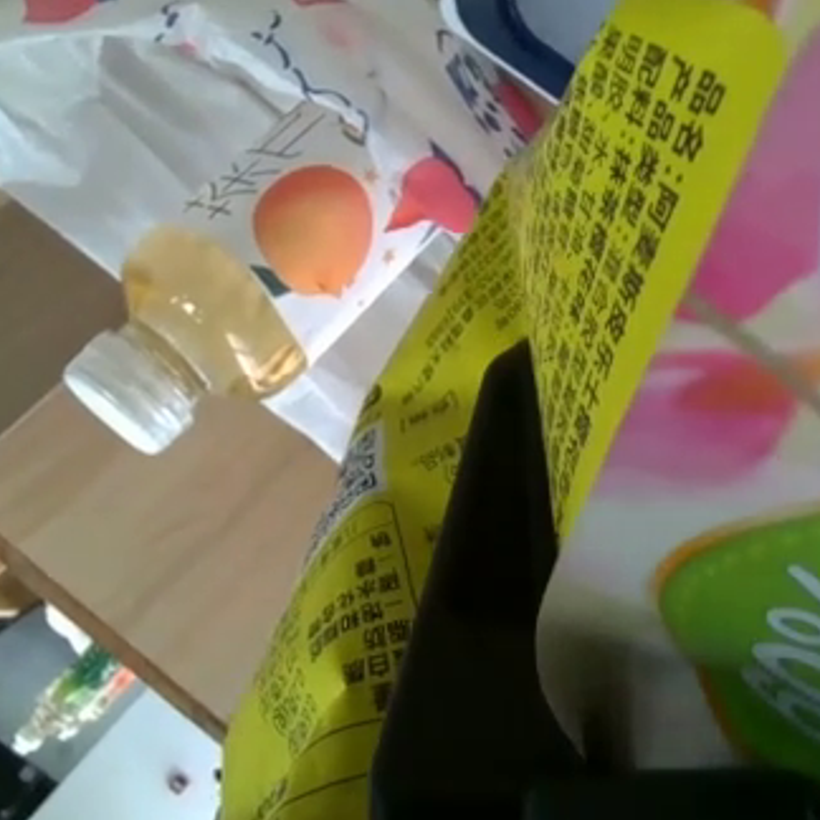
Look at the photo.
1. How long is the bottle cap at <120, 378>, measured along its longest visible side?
It's 3.8cm long.
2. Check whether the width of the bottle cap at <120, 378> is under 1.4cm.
no
